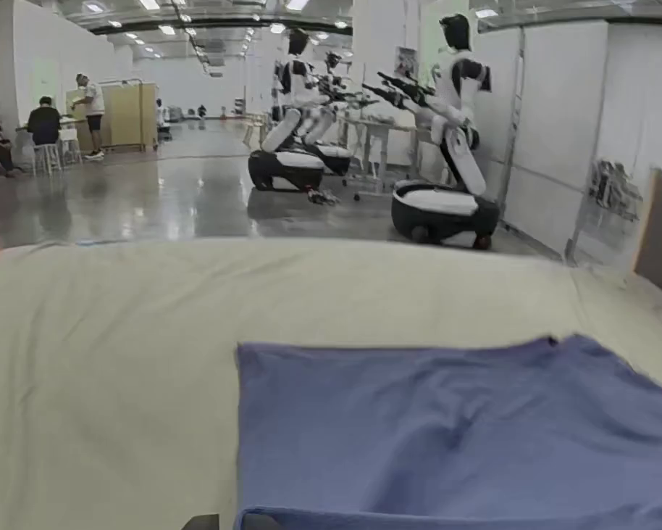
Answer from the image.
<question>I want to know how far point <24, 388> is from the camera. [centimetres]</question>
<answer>37.0</answer>
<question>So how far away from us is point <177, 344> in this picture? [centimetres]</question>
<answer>50.7</answer>
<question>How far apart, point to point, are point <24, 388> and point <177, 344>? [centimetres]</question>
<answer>20.8</answer>
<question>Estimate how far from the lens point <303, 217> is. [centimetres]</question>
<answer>310.7</answer>
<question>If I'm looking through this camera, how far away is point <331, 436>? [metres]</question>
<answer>0.383</answer>
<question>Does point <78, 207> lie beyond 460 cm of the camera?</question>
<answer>no</answer>
